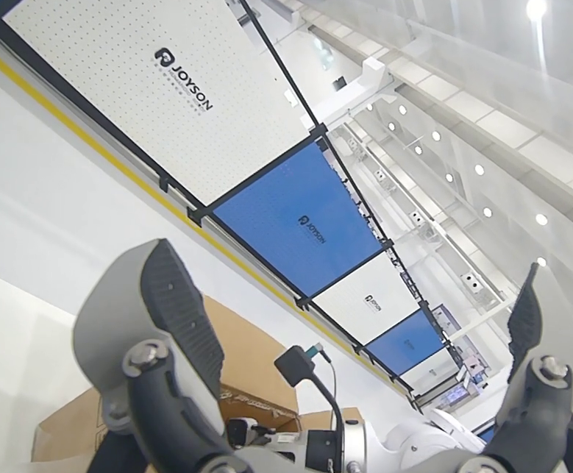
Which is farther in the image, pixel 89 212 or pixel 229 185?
pixel 229 185

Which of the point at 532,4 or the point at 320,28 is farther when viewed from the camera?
the point at 320,28

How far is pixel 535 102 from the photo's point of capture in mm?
5410

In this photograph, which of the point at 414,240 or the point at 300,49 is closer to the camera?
the point at 414,240

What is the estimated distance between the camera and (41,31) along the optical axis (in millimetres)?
1994

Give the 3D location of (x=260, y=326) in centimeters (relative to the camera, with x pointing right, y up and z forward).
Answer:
(-18.1, -65.6, 260.1)

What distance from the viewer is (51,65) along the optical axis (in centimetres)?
206.8

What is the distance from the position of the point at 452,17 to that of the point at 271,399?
7.635 m

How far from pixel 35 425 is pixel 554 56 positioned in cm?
679.6

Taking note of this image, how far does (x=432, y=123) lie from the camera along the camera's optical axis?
7701 mm

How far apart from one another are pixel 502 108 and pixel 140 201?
662.5cm

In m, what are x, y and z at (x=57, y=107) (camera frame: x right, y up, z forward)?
(-1.225, 0.691, 2.105)

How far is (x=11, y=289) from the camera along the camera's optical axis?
50.7 centimetres

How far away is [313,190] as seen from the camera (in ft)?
9.213

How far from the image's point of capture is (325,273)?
3.418m

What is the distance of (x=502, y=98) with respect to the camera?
602.8 cm

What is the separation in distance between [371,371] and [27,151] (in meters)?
4.007

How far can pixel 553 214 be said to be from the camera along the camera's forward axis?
5538 mm

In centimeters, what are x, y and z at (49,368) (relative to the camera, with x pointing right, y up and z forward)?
(-29.4, -16.6, 48.0)

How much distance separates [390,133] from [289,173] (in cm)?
684.3

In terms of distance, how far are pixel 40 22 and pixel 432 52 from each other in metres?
7.201

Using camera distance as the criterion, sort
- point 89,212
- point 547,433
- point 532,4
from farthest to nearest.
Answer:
point 532,4 > point 89,212 > point 547,433

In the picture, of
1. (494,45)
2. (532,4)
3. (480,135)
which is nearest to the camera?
(532,4)
